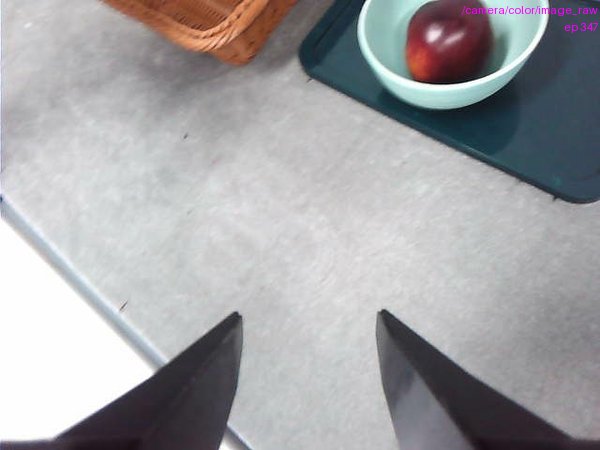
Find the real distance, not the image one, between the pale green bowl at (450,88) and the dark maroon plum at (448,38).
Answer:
About 39 mm apart.
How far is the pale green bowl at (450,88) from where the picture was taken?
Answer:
Looks like 268 mm.
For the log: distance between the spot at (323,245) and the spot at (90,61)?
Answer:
Straight line: 338 mm.
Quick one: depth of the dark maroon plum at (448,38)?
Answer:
It's 280 mm away.
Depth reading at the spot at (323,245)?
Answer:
About 314 mm from the camera.
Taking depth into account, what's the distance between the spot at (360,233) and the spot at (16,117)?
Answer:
Straight line: 396 mm.
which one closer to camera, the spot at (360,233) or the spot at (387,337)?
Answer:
The spot at (387,337) is nearer.
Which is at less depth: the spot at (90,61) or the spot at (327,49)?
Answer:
The spot at (327,49) is the nearer one.
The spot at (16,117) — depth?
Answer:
About 452 mm.
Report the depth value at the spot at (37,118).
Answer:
443 mm, roughly.
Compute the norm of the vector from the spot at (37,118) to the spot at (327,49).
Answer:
It's about 311 mm.
